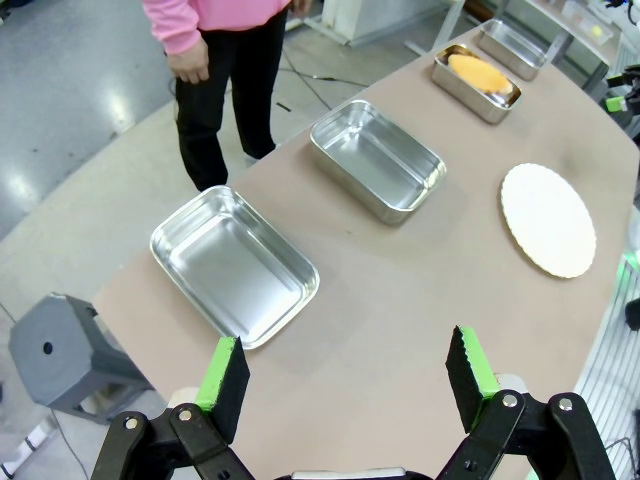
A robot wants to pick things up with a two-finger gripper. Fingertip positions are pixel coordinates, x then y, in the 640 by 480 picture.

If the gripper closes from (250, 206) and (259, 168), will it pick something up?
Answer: No

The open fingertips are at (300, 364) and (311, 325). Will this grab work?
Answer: No

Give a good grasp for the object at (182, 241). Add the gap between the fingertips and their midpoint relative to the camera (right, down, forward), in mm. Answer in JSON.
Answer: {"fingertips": [[242, 248], [281, 220]], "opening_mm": 63, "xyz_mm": [-71, -14, 446]}

